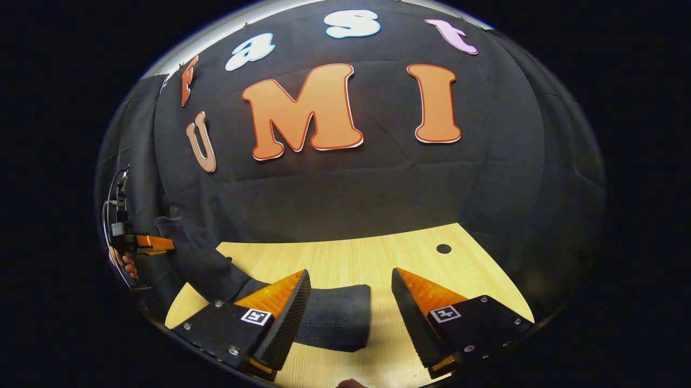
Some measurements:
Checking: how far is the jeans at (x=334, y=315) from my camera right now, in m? about 0.305 m
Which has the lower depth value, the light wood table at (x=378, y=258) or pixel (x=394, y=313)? pixel (x=394, y=313)
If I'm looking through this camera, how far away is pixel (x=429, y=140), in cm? about 45.3 cm
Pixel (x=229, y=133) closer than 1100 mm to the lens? yes
